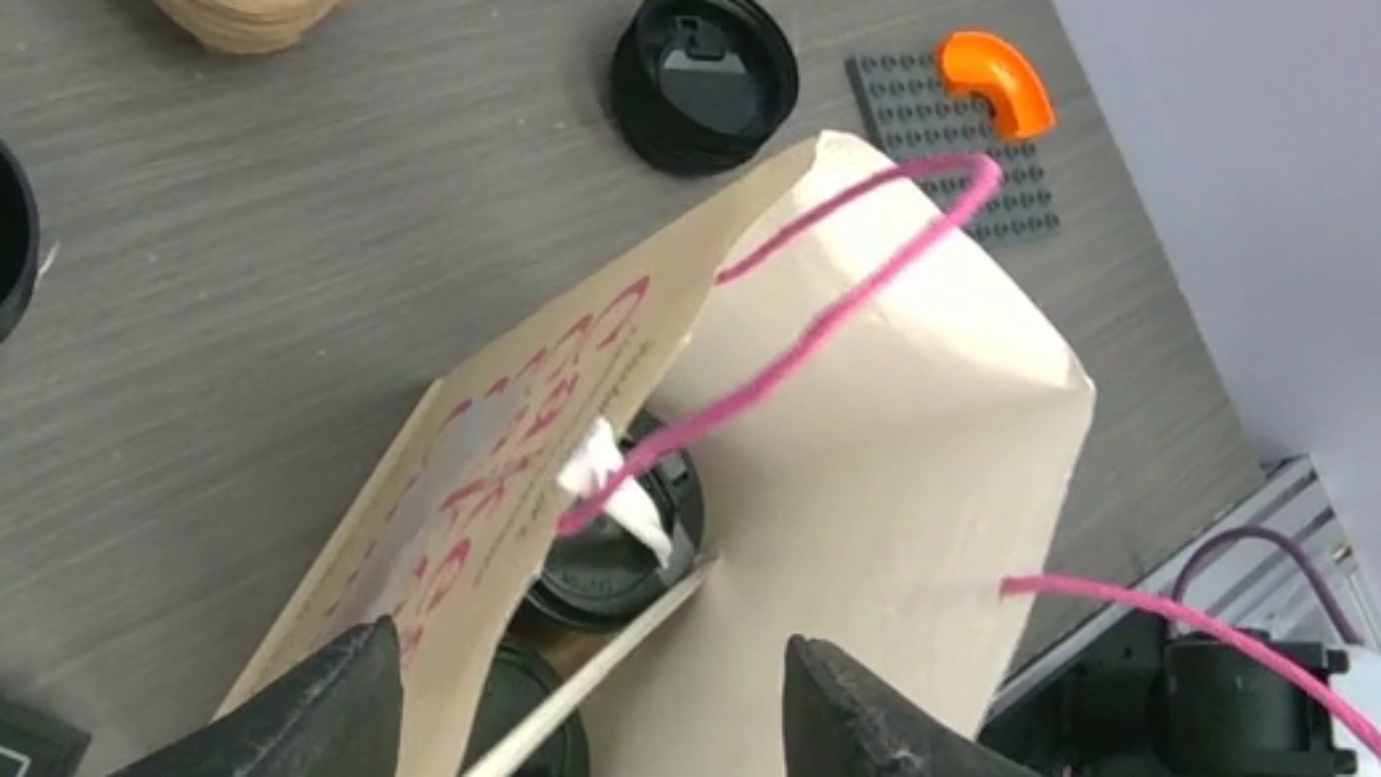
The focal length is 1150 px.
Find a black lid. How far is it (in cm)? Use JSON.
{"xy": [703, 78], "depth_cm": 58.4}
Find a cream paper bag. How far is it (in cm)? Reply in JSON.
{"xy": [883, 481], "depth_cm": 37.4}
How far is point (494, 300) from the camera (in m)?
0.55
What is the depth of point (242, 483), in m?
0.48
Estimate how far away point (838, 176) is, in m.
0.30
